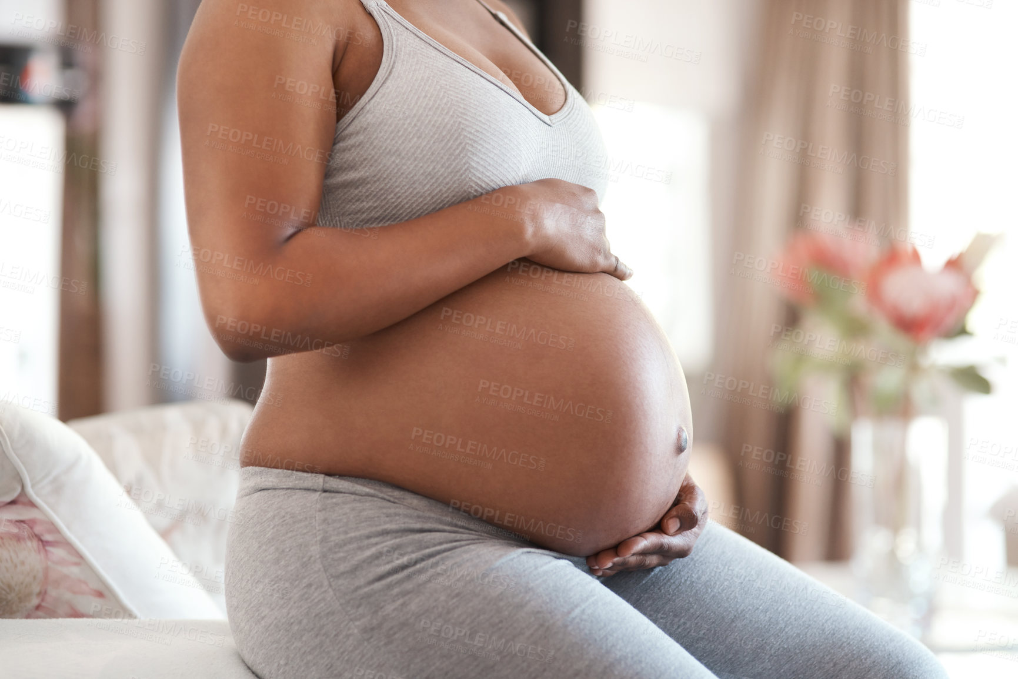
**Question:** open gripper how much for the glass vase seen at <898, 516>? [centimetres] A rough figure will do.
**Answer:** 10 cm

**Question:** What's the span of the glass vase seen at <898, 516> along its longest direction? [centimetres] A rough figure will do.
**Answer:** 24 cm

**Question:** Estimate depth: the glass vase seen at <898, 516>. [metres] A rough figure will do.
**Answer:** 1.44 m

